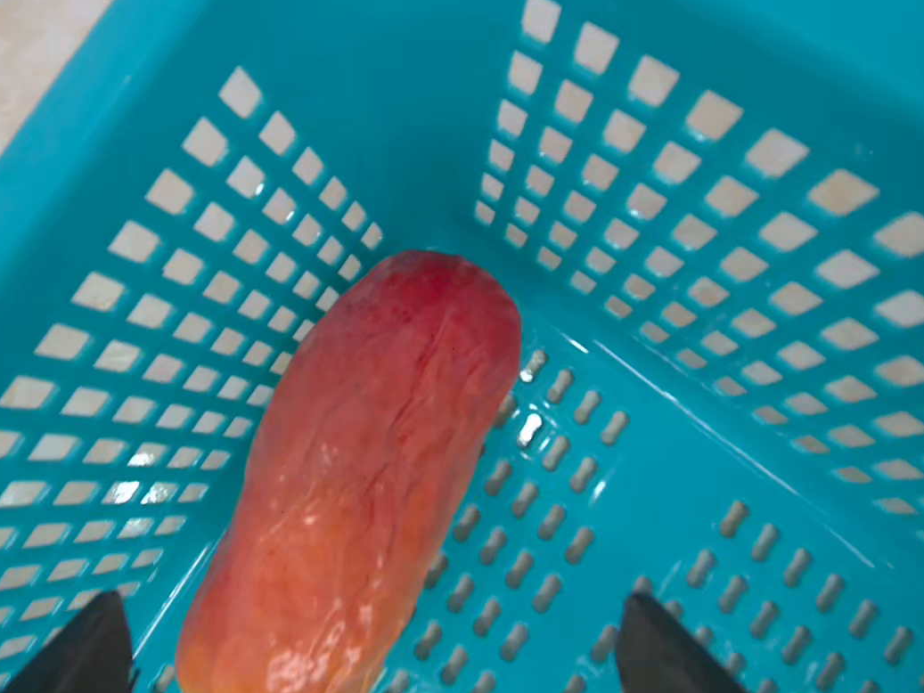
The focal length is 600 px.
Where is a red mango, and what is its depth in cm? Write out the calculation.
Position in the image: (354, 497)
Edges: (250, 453), (445, 538)
Apparent size = sqrt((445 - 250)^2 + (538 - 453)^2) = 213 px
Actual size ≈ 4.8 cm
Depth = focal length * actual size / apparent size = 600 * 4.8 / 213 = 13.5 cm
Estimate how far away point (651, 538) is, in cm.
15.7
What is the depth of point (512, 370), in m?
0.142
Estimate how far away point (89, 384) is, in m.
0.115
